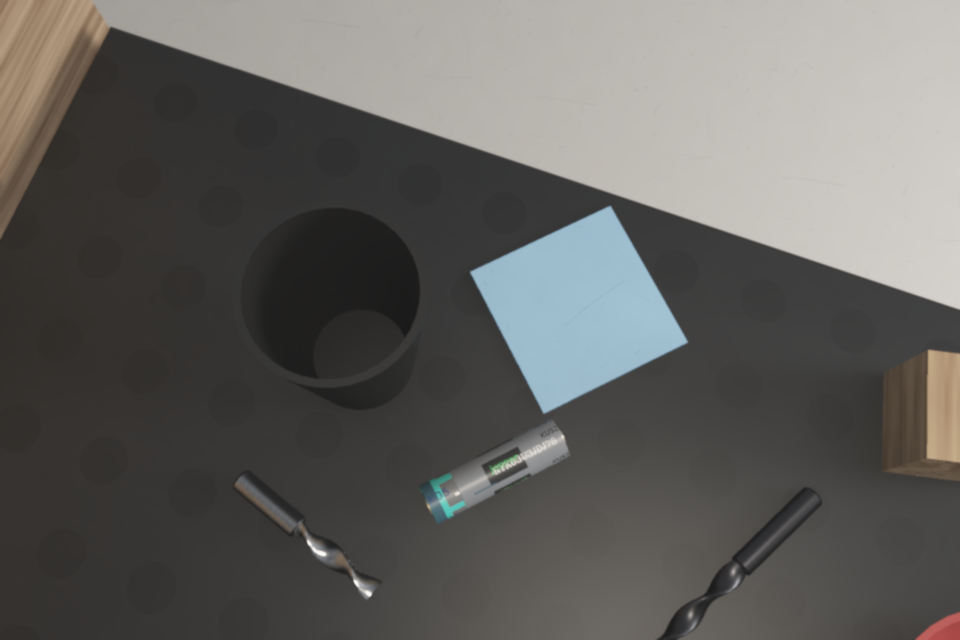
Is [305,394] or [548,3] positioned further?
[548,3]

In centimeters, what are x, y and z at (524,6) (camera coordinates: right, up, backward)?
(6.7, 47.4, -148.8)

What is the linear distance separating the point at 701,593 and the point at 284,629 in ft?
0.591

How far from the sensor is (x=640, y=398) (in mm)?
449

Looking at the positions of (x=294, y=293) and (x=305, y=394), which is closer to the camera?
(x=294, y=293)

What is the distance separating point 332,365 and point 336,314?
0.024 m

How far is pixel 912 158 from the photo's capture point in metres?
1.428

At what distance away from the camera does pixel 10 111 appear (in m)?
0.468

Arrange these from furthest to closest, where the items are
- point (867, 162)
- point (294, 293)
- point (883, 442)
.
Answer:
point (867, 162), point (883, 442), point (294, 293)

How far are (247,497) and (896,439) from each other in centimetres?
28.3

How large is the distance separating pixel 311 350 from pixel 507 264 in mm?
99

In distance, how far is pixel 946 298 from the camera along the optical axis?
1.372m

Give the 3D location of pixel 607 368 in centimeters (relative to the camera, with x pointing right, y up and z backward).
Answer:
(5.8, -2.2, -45.0)

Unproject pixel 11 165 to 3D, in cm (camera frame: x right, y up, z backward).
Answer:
(-23.0, 7.6, -48.3)

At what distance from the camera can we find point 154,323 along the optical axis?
45.6 cm

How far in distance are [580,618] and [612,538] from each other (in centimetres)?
3.7

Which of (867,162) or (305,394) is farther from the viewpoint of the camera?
(867,162)

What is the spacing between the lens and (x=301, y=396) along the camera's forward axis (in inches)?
17.62

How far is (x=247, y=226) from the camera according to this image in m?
0.469

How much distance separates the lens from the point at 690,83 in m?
1.456

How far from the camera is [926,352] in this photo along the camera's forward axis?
410 millimetres

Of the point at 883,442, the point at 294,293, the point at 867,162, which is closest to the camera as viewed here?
the point at 294,293

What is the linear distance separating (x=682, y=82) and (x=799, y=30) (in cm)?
20.1
